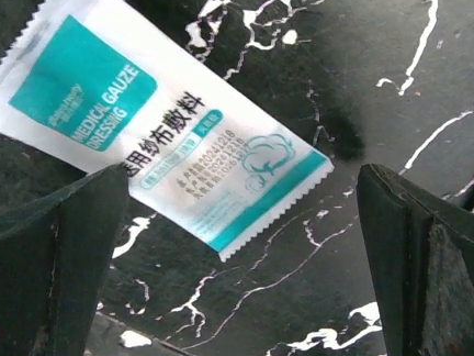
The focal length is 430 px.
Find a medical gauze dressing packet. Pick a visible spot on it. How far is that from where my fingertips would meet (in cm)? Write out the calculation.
Where the fingertips would meet: at (240, 171), depth: about 14.9 cm
Medical gauze dressing packet: at (93, 88), depth: about 13.1 cm
Ahead = object depth - fingertip depth = 13.1 - 14.9 = -1.8 cm
Right of the fingertips: about -4.4 cm
Down from the fingertips: about -2.7 cm
Total distance = sqrt(ahead^2 + right^2 + down^2) = sqrt((-1.8)^2 + (-4.4)^2 + (-2.7)^2) = 5.5 cm
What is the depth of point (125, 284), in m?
0.179
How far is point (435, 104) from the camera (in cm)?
14.8
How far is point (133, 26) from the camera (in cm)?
12.3
